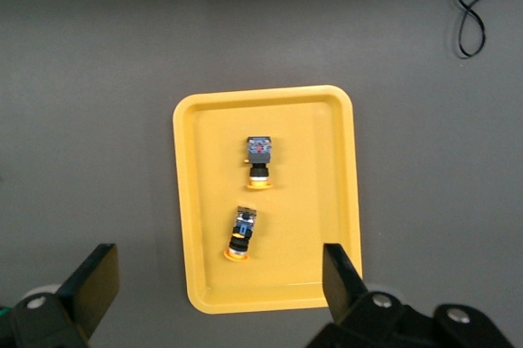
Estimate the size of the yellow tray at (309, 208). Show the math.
Actual size ≈ 33.6 cm
Edges: (261, 90), (276, 309)
Apparent size = √((276 − 261)² + (309 − 90)²) = 220 px
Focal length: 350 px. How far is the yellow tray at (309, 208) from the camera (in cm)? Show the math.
Distance from the camera = focal length × actual size ÷ apparent size = 350 × 33.6 ÷ 220 = 53.5 cm
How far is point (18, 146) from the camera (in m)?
0.56
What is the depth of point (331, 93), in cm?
51.9
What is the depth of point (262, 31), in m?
0.55
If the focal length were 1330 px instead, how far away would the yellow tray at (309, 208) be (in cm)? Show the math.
Distance from the camera = focal length × actual size ÷ apparent size = 1330 × 33.6 ÷ 220 = 203.1 cm
